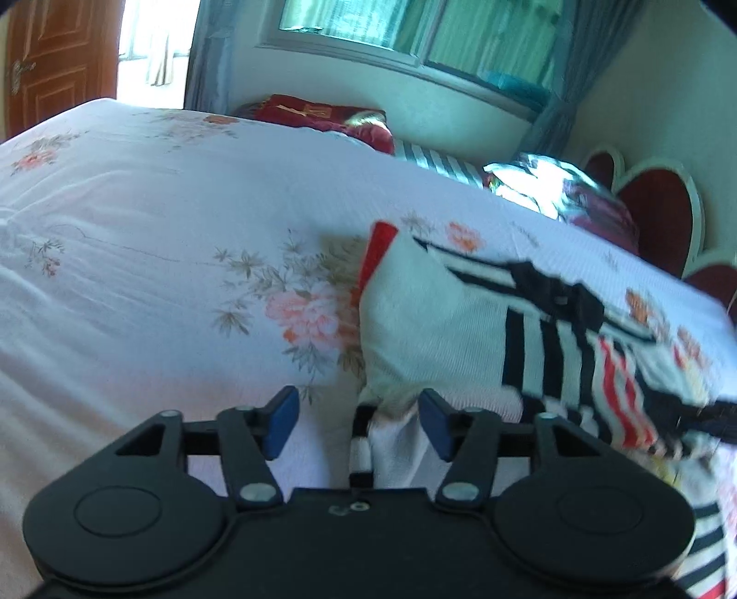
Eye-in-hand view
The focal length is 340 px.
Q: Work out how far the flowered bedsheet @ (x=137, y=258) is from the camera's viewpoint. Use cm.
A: 22.6 cm
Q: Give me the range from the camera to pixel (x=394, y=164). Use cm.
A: 50.0 cm
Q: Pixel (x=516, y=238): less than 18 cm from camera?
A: No
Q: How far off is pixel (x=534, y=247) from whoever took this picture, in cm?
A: 43.7 cm
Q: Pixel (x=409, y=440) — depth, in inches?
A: 6.6 in
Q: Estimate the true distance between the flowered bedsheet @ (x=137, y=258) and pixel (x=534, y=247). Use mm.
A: 475 mm
